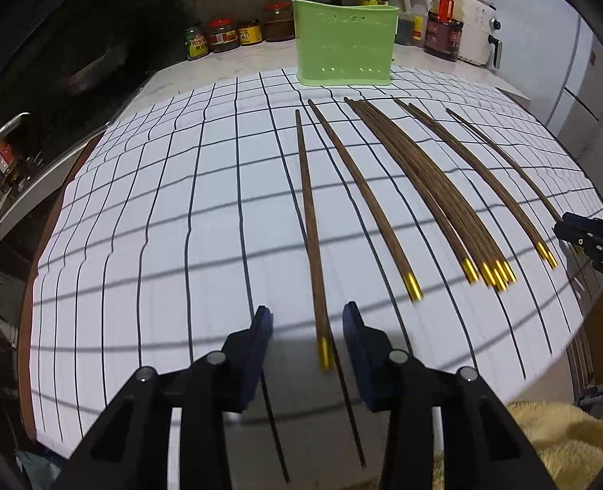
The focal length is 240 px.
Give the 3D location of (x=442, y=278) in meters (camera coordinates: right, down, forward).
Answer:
(0.090, 0.021, 0.136)

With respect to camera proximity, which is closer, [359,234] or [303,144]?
[359,234]

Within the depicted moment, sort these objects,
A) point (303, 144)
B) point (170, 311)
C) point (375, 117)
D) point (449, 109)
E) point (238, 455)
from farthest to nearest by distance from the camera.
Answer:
point (449, 109), point (375, 117), point (303, 144), point (170, 311), point (238, 455)

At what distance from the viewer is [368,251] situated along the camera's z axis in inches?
5.84

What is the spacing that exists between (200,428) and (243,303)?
0.093 metres

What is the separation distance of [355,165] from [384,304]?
11.4cm

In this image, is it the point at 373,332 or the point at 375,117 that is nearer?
the point at 373,332

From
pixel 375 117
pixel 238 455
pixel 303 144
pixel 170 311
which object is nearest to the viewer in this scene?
pixel 238 455

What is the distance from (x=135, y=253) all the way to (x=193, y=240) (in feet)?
0.179

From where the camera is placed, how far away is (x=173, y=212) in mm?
175

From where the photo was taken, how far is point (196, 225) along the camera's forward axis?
166 mm

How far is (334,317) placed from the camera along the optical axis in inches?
5.05

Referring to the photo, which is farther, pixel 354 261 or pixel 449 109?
pixel 449 109

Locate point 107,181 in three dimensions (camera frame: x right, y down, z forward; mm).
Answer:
(-234, -79, 215)

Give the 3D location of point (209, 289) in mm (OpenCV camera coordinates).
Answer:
(-56, 27, 139)

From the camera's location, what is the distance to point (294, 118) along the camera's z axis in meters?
0.238

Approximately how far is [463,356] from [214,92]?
0.436 m

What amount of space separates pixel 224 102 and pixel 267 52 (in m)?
0.342

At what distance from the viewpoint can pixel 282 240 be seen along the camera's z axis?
15.5cm

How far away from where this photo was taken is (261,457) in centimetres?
8.7

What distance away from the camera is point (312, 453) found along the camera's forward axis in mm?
89

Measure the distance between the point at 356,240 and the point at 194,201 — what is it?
127 millimetres

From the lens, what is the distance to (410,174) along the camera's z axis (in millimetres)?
182
